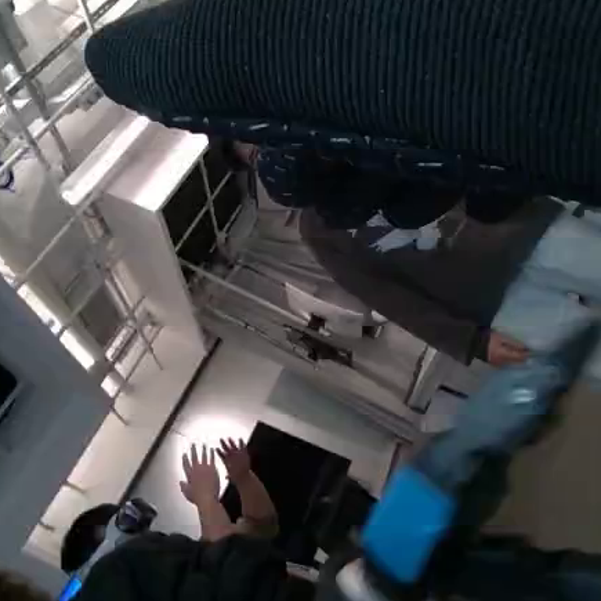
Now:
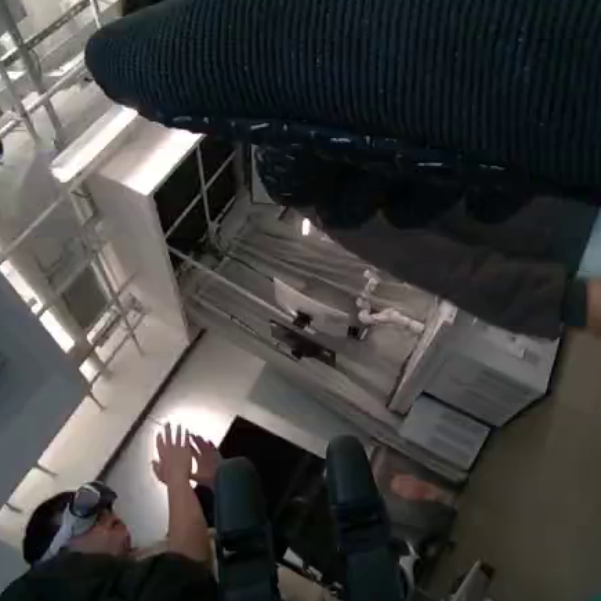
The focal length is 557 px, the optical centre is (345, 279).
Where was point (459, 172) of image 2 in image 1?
on the gripper
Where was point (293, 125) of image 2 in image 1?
on the gripper
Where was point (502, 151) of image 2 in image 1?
on the gripper
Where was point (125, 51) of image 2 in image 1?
on the gripper
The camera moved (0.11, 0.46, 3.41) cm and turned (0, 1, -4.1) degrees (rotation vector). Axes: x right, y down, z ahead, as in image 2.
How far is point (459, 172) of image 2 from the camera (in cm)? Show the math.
Same point in image 1: it moves with the camera, so can't triangulate
Depth ~ 9.4 cm
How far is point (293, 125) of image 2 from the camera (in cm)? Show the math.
Same point in image 1: it moves with the camera, so can't triangulate
Depth ~ 9.7 cm
